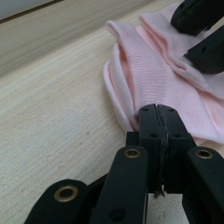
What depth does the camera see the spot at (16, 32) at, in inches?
5.8in
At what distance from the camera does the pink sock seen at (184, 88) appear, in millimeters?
108mm
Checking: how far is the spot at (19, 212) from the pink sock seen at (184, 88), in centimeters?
9.8cm
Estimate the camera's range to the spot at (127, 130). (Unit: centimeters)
10.3cm
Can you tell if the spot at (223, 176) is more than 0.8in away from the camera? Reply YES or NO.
YES
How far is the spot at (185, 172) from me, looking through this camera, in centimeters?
6.6cm
